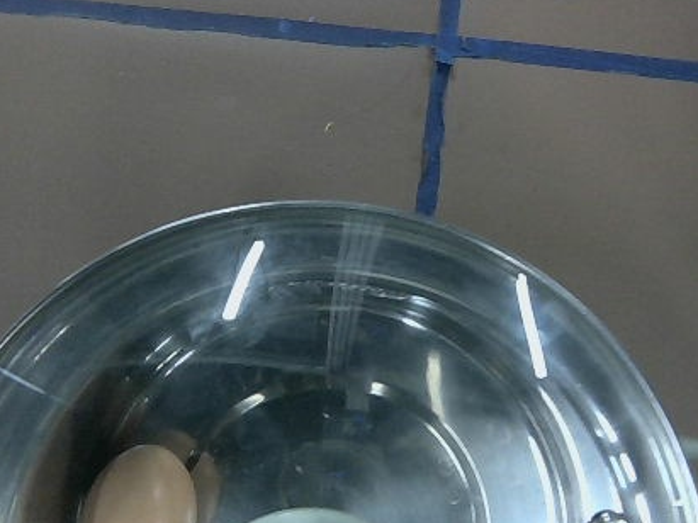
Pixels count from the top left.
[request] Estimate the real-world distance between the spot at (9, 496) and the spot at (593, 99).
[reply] 30 cm or so.
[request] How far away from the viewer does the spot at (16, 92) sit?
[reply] Roughly 39 cm.
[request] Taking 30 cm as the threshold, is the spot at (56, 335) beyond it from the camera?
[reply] no
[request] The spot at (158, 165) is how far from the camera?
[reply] 38 cm.
